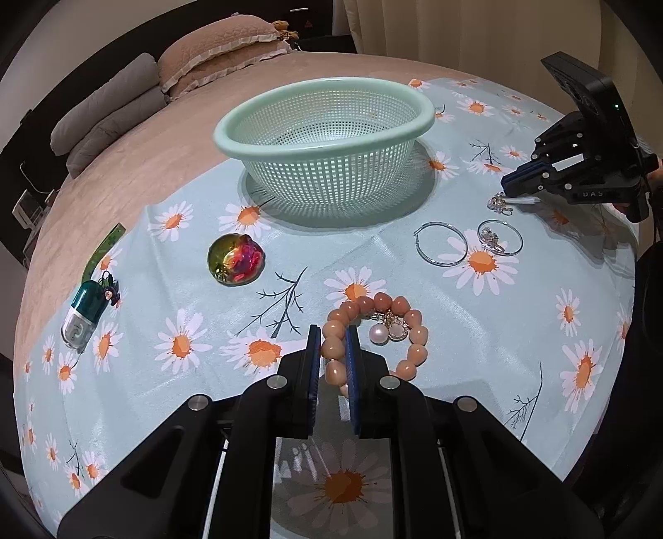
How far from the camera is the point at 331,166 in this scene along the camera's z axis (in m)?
0.167

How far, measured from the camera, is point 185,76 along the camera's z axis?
2.677 ft

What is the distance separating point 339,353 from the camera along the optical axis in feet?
0.389

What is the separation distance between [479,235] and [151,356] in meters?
0.291

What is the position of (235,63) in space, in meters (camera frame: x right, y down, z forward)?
(-0.480, -1.039, 0.903)

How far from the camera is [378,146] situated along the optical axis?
0.491ft

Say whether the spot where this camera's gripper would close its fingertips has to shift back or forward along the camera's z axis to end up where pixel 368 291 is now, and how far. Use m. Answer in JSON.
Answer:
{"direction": "forward", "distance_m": 0.044}

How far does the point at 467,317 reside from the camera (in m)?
0.152

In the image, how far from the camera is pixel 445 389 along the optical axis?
0.424 ft

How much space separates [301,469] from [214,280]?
0.157 meters

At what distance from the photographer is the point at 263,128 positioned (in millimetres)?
268

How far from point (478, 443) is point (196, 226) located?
27.1 cm

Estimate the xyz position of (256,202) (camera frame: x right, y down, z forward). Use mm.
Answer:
(-73, -66, 237)

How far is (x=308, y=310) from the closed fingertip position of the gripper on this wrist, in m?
0.044

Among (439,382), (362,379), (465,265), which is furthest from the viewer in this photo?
(465,265)

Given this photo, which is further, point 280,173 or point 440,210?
point 440,210

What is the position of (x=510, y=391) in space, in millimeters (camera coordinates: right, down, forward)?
(113, 77, 118)

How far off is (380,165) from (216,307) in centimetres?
16.8

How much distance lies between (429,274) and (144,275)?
26.7cm

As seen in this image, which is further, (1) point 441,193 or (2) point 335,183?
(1) point 441,193

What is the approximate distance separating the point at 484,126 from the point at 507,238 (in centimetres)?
23.2

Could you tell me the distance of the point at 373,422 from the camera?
0.213 feet

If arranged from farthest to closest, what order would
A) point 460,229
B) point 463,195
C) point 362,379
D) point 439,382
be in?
point 463,195, point 460,229, point 439,382, point 362,379

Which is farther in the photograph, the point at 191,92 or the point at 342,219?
the point at 191,92

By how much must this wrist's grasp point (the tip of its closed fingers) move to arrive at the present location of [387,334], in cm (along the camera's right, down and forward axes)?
(3.5, 0.5, 2.0)

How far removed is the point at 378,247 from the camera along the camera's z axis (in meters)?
0.195

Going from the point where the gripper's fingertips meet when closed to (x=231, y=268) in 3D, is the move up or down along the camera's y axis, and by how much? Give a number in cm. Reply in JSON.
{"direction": "up", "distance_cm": 3.6}
